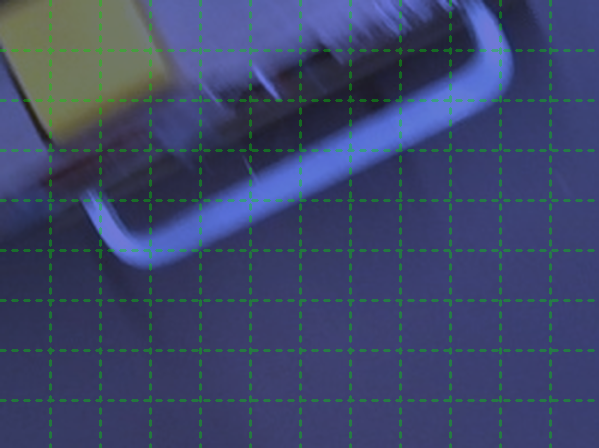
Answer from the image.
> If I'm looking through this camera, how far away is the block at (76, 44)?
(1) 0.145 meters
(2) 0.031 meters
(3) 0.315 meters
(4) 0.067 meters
3
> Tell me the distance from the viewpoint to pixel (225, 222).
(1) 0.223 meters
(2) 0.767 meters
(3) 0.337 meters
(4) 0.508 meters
3
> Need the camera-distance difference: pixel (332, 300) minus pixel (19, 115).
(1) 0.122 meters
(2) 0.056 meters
1
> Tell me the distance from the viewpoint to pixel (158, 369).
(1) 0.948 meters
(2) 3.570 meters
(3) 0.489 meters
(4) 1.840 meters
3
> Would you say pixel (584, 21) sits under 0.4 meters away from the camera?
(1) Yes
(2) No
2
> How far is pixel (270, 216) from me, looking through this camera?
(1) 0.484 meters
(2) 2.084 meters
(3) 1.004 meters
1
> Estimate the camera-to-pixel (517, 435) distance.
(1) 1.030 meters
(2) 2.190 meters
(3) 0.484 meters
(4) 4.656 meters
3
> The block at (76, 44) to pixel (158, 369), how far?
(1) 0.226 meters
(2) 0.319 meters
1
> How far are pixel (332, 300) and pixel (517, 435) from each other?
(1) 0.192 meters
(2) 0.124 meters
2
